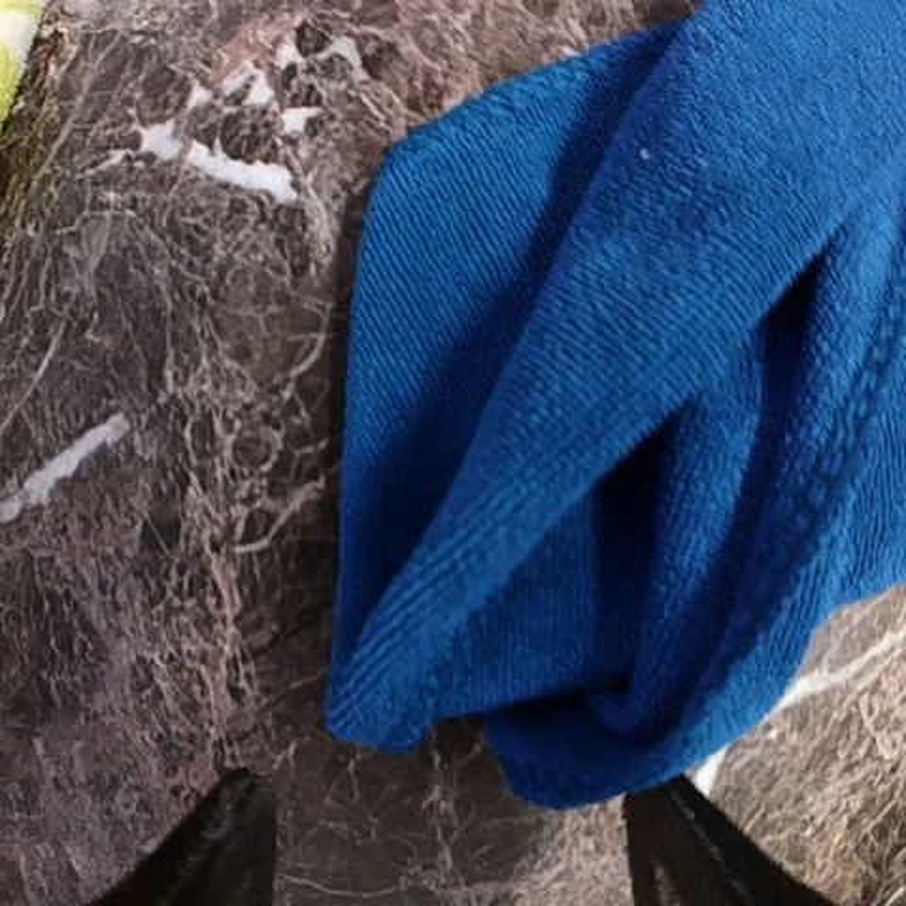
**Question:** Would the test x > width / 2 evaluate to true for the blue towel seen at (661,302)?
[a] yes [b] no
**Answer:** [a]

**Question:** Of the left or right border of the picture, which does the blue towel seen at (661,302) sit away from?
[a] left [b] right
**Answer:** [a]

